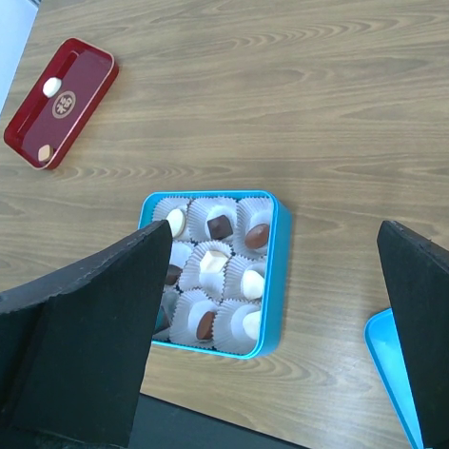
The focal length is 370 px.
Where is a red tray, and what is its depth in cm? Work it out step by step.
Pixel: (77, 64)
Edges: (24, 159), (97, 48)
Apparent size = sqrt((97 - 24)**2 + (159 - 48)**2) = 133 px
Real size ~ 24.4 cm
Distance = focal length * real size / apparent size = 370 * 24.4 / 133 = 67.9 cm
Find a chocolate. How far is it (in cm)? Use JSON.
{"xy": [212, 263], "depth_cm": 45.8}
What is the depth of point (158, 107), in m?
0.60
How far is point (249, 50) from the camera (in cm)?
55.9
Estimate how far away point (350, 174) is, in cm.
45.3
